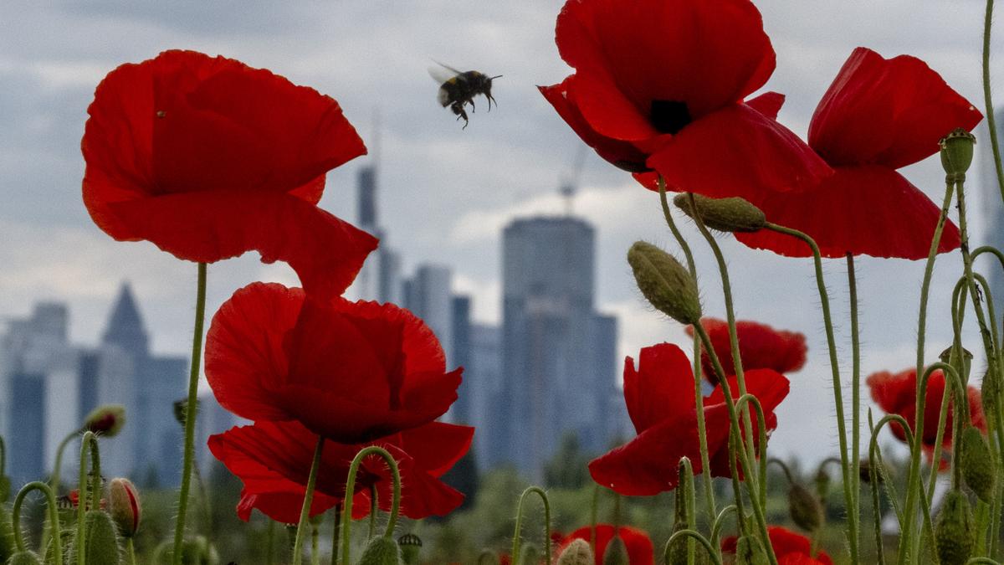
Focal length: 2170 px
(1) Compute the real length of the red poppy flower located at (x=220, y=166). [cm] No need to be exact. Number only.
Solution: 8
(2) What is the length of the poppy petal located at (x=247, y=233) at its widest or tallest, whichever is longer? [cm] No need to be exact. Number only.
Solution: 7
